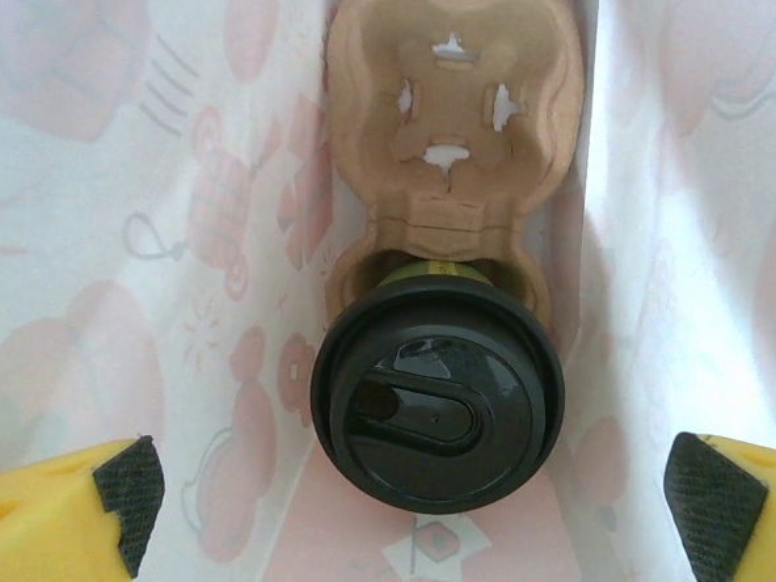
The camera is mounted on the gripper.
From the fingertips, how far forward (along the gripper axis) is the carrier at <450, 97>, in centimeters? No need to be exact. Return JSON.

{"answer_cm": 20}

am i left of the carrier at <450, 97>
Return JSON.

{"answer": true}

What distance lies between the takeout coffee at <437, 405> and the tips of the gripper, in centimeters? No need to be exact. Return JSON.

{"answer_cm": 8}

